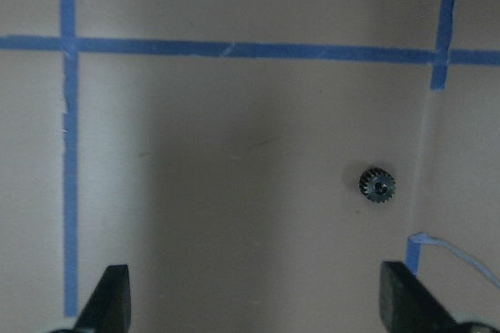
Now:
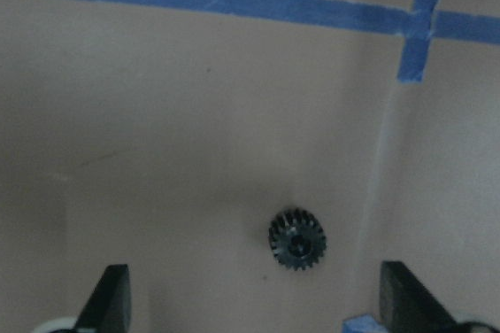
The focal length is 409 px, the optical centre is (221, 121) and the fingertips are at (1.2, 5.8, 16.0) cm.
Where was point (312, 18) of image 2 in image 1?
[378, 58]
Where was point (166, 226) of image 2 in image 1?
[296, 183]
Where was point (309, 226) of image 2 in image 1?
[385, 176]
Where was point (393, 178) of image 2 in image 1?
[432, 146]
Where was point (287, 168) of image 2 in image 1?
[368, 143]
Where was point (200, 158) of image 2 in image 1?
[317, 140]
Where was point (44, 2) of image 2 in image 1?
[228, 60]
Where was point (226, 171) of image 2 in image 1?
[333, 147]
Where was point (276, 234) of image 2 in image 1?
[366, 181]
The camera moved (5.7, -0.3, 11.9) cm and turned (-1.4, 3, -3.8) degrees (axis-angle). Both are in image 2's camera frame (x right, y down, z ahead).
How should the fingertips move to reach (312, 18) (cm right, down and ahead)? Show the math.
Match in image 1: (378, 58)
Lens distortion: small
Without the rotation = (378, 58) rotated by (1.4, -3, 3.8) degrees = (359, 59)
Disparity in x = 359 - 312 = 47 px
Pixels from centre = 359 - 221 = 138 px
Depth = (focal length * move right - pixels from centre * move ahead) / disparity = (409 * 5.7 - 138 * 11.9) / 47 = (2331.3 - 1642.2) / 47 = 689.1 / 47 = 14.7 cm
Right of the camera = (x - centre x) * depth / focal length = (312 - 221) * 14.7 / 409 = 3.3 cm
Down from the camera = (y - centre y) * depth / focal length = (18 - 121) * 14.7 / 409 = -3.7 cm
From the fingertips = (right, down, depth) - fingertips = (3.3, -3.7, 14.7) - (1.2, 5.8, 16.0) = (2.1, -9.5, -1.3) cm
Would closing now pinch that exact spot? no
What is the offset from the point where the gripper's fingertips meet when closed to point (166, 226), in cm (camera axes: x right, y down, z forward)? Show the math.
Match in image 1: (296, 183)
Lens distortion: small
Without the rotation = (296, 183) rotated by (1.4, -3, 3.8) degrees = (270, 176)
Disparity in x = 270 - 166 = 104 px
Pixels from centre = 270 - 221 = 49 px
Depth = (focal length * move right - pixels from centre * move ahead) / disparity = (409 * 5.7 - 49 * 11.9) / 104 = (2331.3 - 583.1) / 104 = 1748.2 / 104 = 16.8 cm
Right of the camera = (x - centre x) * depth / focal length = (166 - 221) * 16.8 / 409 = -2.3 cm
Down from the camera = (y - centre y) * depth / focal length = (226 - 121) * 16.8 / 409 = 4.3 cm
From the fingertips = (right, down, depth) - fingertips = (-2.3, 4.3, 16.8) - (1.2, 5.8, 16.0) = (-3.5, -1.5, 0.8) cm
Would closing now pinch that exact spot? maybe
